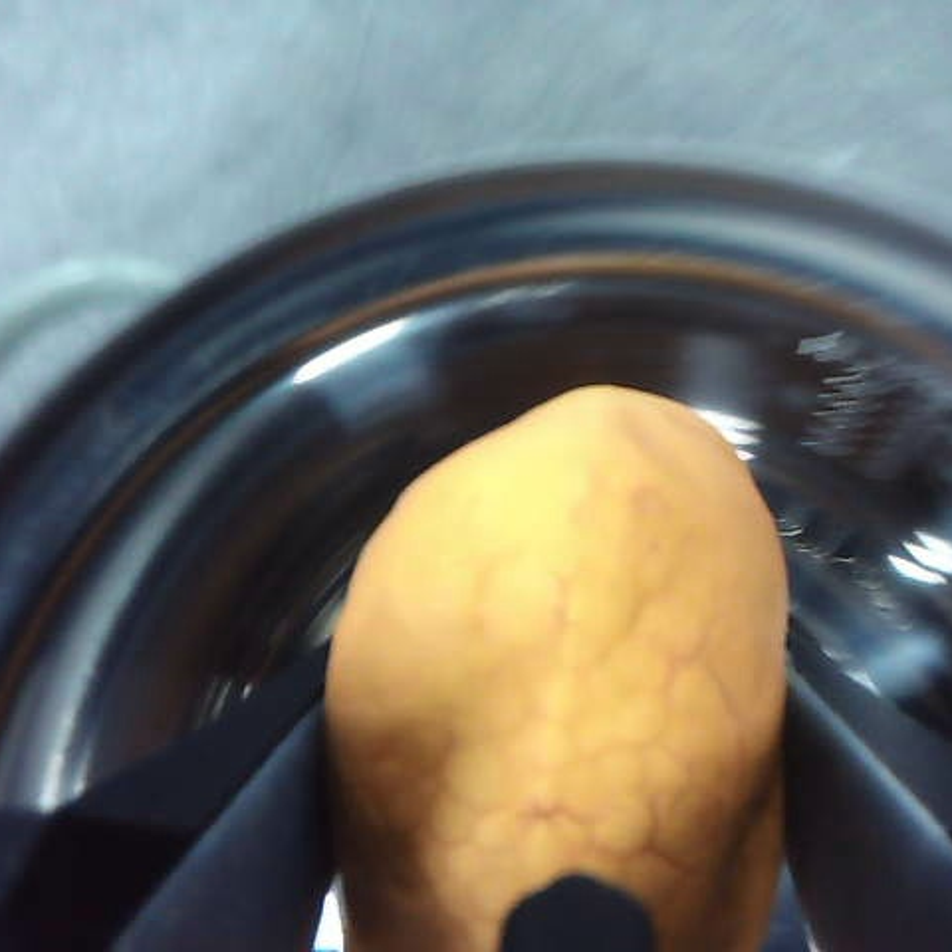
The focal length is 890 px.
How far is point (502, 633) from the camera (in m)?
0.090
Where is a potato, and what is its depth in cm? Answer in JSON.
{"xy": [564, 673], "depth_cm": 8.8}
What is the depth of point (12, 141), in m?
0.361
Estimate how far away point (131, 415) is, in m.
0.175
